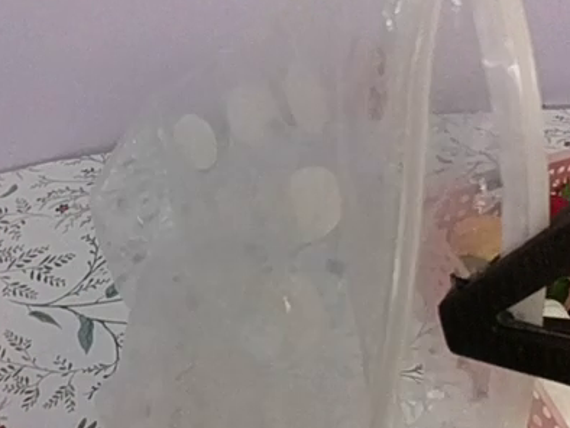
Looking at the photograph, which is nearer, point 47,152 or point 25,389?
point 25,389

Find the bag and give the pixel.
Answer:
(259, 268)

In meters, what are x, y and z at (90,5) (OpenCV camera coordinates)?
(-0.195, -0.213, 0.443)

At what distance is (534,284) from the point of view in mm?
104

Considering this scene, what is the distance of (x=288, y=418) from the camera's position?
0.334 m

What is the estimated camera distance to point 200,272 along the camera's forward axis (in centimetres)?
42.8

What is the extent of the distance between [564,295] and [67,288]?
0.449 m

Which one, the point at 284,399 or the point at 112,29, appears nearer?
the point at 284,399

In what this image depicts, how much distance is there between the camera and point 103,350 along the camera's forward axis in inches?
14.90

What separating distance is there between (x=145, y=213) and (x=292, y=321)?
19.4 cm

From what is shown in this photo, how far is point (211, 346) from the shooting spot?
0.377 m

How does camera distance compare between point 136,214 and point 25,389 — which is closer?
point 25,389

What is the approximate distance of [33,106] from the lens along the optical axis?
1.660 feet

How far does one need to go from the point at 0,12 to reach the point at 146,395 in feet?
1.312

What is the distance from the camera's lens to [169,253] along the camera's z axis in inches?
17.50

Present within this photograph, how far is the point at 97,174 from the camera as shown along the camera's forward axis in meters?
0.533

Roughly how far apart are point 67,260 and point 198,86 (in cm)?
23.6

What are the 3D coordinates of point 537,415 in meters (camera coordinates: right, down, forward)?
(0.162, 0.127, 0.269)
